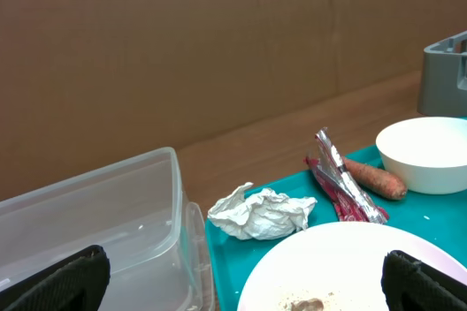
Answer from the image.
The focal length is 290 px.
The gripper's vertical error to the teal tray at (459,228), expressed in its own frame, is 10.9 cm down.
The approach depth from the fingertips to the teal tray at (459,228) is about 14.8 cm.
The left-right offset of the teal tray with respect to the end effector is 20.7 cm right.
